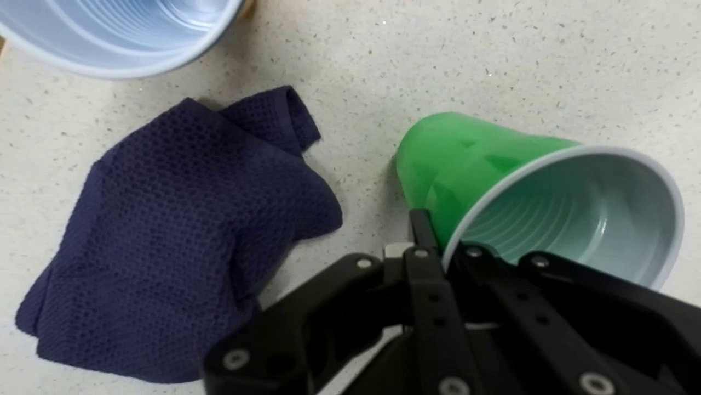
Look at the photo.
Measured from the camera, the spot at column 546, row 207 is 7.7 inches away.
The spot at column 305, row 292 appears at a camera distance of 4.3 inches.
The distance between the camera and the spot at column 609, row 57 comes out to 10.2 inches.
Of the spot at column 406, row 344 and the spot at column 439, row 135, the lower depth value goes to the spot at column 406, row 344.
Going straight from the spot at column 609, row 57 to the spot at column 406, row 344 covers 10.2 inches.
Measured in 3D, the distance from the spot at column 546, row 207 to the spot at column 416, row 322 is 5.3 inches.
